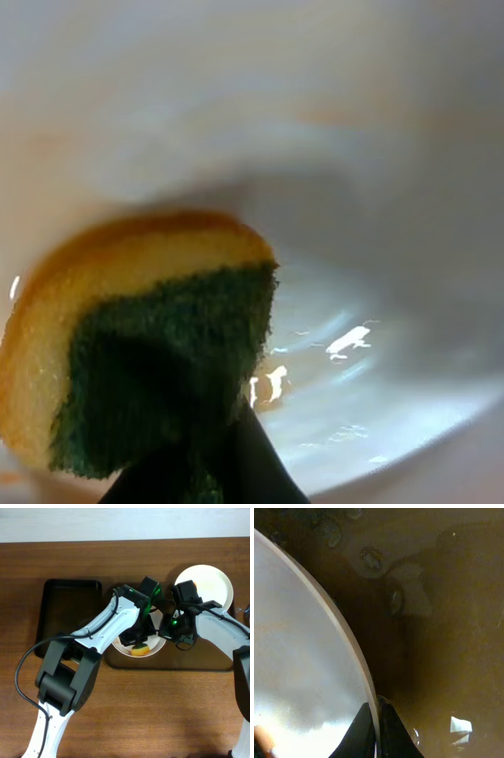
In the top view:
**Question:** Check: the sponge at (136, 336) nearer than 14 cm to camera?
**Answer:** Yes.

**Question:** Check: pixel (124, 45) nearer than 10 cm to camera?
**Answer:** Yes.

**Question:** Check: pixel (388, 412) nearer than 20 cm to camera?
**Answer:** Yes.

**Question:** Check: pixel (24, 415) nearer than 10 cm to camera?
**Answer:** Yes.

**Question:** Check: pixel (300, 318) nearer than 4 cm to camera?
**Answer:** No.

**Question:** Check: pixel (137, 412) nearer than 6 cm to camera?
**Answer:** No.

